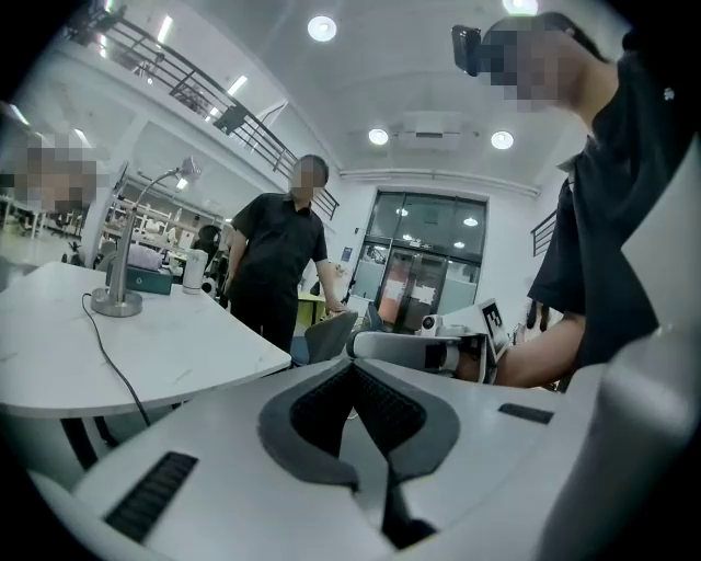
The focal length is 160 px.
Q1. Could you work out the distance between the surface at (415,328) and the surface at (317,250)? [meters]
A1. 3.89

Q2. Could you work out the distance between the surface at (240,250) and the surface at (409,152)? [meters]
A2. 5.04

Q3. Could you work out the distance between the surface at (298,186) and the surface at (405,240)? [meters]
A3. 4.27

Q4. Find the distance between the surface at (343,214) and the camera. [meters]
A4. 5.31

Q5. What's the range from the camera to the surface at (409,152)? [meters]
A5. 3.80

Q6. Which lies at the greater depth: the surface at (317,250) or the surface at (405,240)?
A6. surface at (405,240)

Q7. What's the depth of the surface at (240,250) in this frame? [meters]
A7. 0.79

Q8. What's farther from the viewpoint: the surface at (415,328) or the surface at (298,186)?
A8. surface at (415,328)

